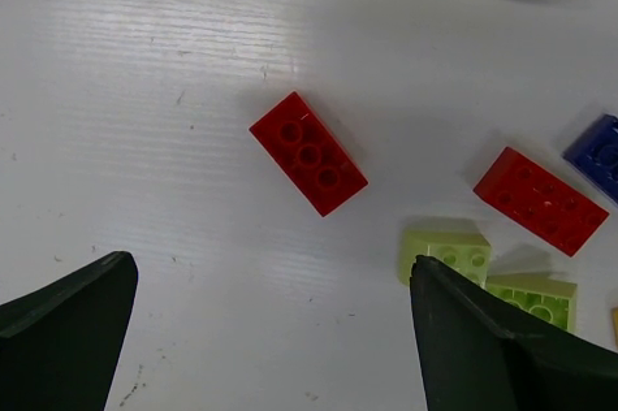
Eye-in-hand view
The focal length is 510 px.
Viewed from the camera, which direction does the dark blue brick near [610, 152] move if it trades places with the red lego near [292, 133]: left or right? Left.
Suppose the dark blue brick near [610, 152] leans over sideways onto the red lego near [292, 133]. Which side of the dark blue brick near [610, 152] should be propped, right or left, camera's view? Left.
